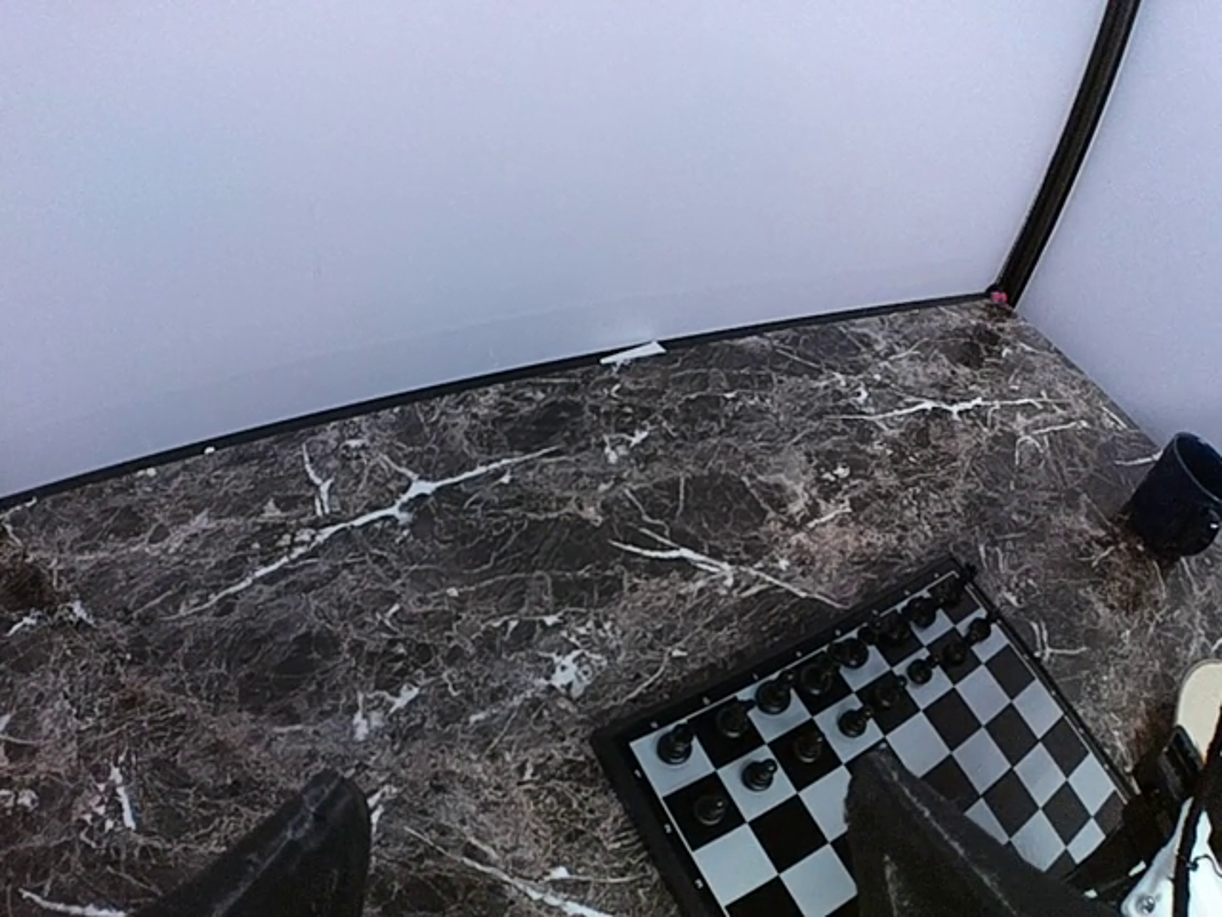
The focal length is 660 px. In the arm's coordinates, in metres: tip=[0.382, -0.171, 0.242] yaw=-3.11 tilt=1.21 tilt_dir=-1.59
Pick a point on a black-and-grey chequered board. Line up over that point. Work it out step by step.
Black-and-grey chequered board: at (990, 734)
Where the gripper would land: below the image
Offset right in the image ≈ 0.252 m
Offset up in the image ≈ 0.081 m
Image right, in the arm's axes = (cos(yaw), sin(yaw)) = (cos(-3.11), sin(-3.11)) = (-1.000, -0.032)
Image up, in the arm's axes = (-sin(yaw), cos(yaw)) = (0.032, -1.000)
Move = offset right × image right + offset up × image up = 0.252 × (-1.000, -0.032) + 0.081 × (0.032, -1.000) = (-0.249, -0.089) m
Goal = tip + move = (0.382, -0.171) + (-0.249, -0.089) = (0.133, -0.260) m
Distance to move = √((-0.249)² + (-0.089)²) = 0.264 m
Lined up to begin with (within 0.02 m)? 0.264 ≥ 0.02, so no
